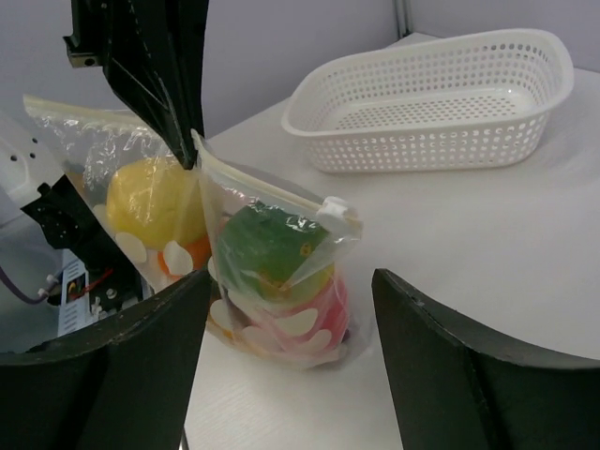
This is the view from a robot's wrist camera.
Before I do anything, I need to know how wide the white perforated basket at pixel (465,102) is. 0.325 m
How far away does the white perforated basket at pixel (465,102) sit from the point where this was shot? 0.566 m
How far is the yellow-green fruit at pixel (153,199) from where the picture was taken? 0.254 m
